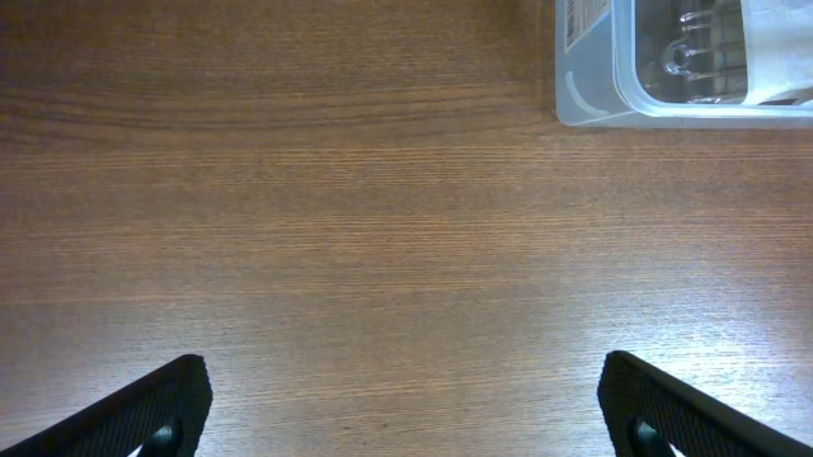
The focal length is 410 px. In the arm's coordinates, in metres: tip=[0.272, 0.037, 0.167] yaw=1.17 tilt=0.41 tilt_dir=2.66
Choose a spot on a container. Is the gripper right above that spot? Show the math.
Container: at (678, 64)
Going straight down, the gripper lands at: (397, 266)
Offset right in the image: about 0.187 m
Offset up in the image: about 0.137 m
Image right, in the arm's axes = (cos(yaw), sin(yaw)) = (cos(1.17), sin(1.17)) = (0.390, 0.921)
Image up, in the arm's axes = (-sin(yaw), cos(yaw)) = (-0.921, 0.390)
Move = offset right * image right + offset up * image up = 0.187 * (0.390, 0.921) + 0.137 * (-0.921, 0.390) = (-0.053, 0.226) m
Goal = tip + move = (0.272, 0.037) + (-0.053, 0.226) = (0.219, 0.263) m
Length of the move = sqrt((-0.053)^2 + 0.226^2) = 0.232 m
Lined up (within 0.02 m)? 0.232 >= 0.02, so no
